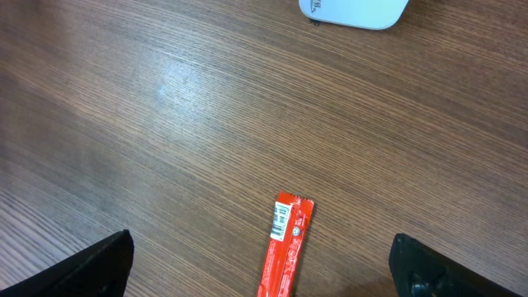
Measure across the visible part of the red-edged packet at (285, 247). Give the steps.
True size ~ 2.9 cm
Opposite edges: (268, 244), (300, 251)
Size in pixels = sqrt((300 - 268)**2 + (251 - 244)**2) = 33 px
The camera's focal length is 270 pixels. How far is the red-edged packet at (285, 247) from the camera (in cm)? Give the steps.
Distance from the camera = focal length * true size / size in pixels = 270 * 2.9 / 33 = 23.7 cm
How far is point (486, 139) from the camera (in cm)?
22.9
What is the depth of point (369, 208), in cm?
24.1
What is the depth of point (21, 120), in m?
0.314
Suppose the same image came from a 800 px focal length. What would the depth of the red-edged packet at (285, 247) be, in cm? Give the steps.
Distance from the camera = focal length * true size / size in pixels = 800 * 2.9 / 33 = 70.3 cm
